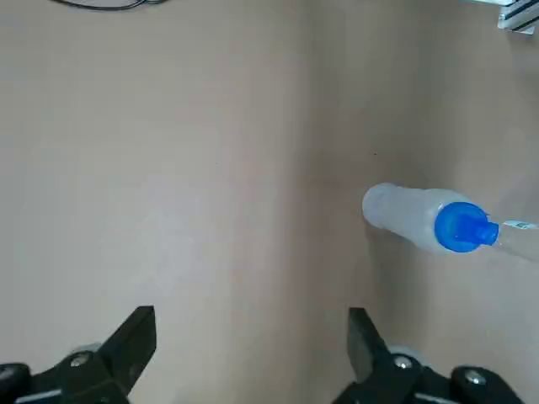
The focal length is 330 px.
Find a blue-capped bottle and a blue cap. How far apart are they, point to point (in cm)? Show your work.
Blue-capped bottle: pixel (440, 220), depth ≈ 40.1 cm
Blue cap: pixel (463, 227), depth ≈ 38.5 cm
Gap in the image plane ≈ 2.0 cm
Depth gap = 40.1 - 38.5 = 1.6 cm
Distance = √(gap in the image plane² + depth gap²) = √(2.0² + 1.6²) = 2.6 cm
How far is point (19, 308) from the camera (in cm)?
60.3
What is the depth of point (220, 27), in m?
0.58
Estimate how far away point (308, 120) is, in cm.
60.9
